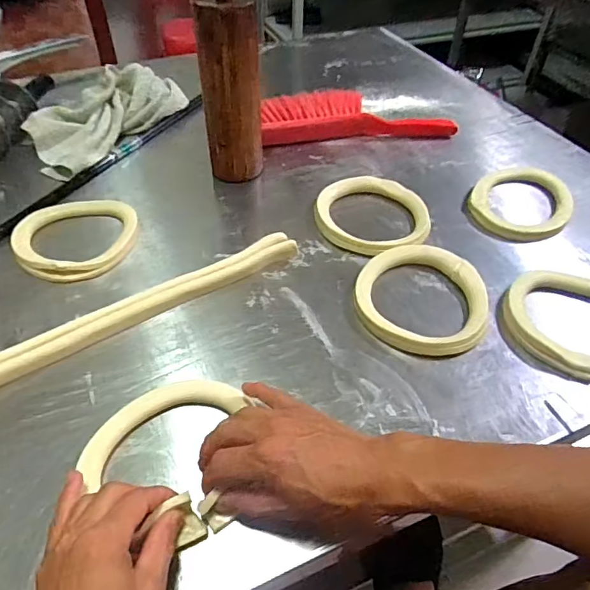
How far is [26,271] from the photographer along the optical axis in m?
0.585

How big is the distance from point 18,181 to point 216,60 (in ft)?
1.324

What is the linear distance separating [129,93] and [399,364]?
0.667 m

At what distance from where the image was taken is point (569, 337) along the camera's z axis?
23.26 inches

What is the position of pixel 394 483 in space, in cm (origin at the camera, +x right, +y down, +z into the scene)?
(6.9, 13.1, 33.0)

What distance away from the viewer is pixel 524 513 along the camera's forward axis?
307mm

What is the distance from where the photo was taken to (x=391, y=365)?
50.5cm

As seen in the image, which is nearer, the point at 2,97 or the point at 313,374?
the point at 313,374

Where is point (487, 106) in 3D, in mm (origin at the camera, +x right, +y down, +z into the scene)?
(379, -373, 943)

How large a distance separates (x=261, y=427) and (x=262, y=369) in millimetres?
136

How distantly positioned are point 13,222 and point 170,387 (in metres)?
0.363

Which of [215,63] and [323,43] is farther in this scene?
[323,43]

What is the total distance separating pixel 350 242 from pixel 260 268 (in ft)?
0.420

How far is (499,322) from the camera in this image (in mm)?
549

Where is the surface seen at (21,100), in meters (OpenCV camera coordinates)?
(-0.452, -0.322, 0.790)

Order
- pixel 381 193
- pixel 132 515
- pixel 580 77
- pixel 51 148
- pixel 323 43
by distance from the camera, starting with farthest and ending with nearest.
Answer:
pixel 580 77, pixel 323 43, pixel 51 148, pixel 381 193, pixel 132 515

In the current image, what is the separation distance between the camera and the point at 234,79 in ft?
2.043

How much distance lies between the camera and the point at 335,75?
1.048m

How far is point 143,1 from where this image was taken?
242.0cm

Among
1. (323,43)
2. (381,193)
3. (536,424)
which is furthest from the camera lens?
(323,43)

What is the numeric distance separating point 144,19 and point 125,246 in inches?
93.01

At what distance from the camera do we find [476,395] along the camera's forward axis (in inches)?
18.71

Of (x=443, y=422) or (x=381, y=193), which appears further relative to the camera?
(x=381, y=193)
